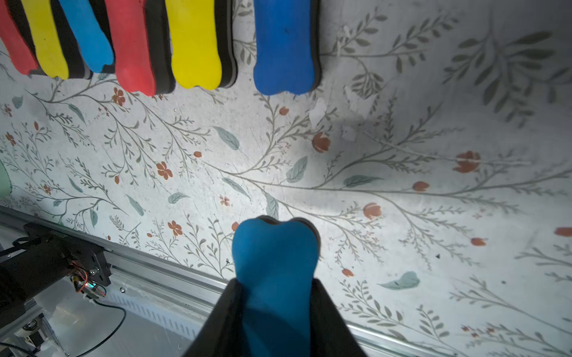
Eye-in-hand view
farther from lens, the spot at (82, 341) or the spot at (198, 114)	the spot at (82, 341)
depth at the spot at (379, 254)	15 cm
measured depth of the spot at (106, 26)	15 cm
